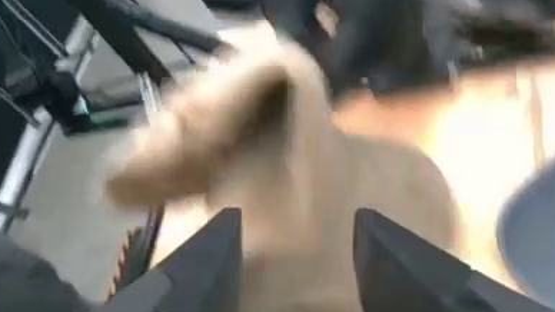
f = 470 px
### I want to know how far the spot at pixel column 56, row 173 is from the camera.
96.8 in from the camera.

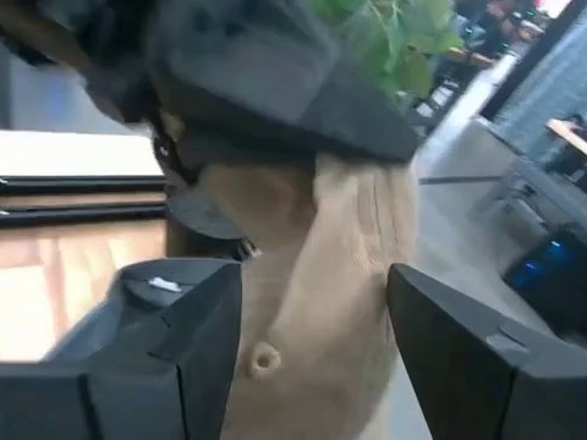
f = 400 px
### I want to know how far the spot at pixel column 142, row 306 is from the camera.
16.6 in from the camera.

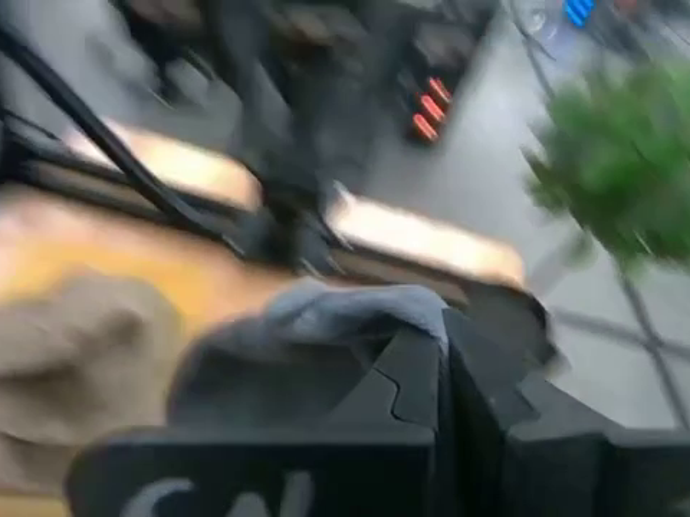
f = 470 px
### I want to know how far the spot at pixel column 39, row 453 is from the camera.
14.8 in from the camera.

